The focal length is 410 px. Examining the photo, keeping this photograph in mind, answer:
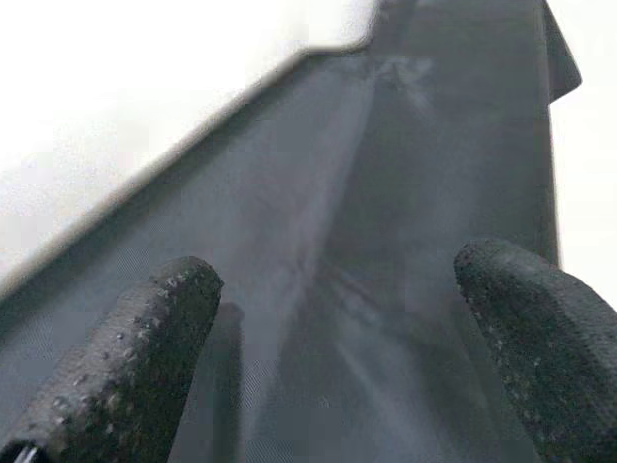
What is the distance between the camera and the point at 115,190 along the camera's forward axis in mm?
129

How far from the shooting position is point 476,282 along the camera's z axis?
0.301 feet

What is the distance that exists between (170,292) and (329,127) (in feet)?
0.425

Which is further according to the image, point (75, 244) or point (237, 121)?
point (237, 121)

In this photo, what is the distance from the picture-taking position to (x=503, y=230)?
0.152 meters

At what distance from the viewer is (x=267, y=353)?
4.46 inches

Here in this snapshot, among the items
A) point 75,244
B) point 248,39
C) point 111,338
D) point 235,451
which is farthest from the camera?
point 248,39

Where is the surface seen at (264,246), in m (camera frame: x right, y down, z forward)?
(-0.016, 0.005, 0.144)

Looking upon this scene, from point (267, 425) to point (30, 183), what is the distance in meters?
0.090

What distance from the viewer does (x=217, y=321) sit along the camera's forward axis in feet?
0.396

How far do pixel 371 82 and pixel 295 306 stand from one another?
128mm

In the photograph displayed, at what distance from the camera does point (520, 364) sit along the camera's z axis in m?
0.075

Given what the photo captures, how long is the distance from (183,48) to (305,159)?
6.2cm

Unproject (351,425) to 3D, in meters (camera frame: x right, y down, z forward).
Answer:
(0.011, 0.050, 0.104)

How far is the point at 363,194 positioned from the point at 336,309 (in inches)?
2.19

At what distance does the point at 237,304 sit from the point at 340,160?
0.079m

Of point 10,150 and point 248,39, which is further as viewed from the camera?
point 248,39

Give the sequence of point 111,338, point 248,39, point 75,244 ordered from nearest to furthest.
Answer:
point 111,338 → point 75,244 → point 248,39

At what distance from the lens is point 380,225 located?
0.494 feet

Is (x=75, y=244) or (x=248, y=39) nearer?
(x=75, y=244)

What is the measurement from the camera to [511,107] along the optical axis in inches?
7.98

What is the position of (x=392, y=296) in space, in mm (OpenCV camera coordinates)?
(27, 21, 129)

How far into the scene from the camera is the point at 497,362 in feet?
0.275
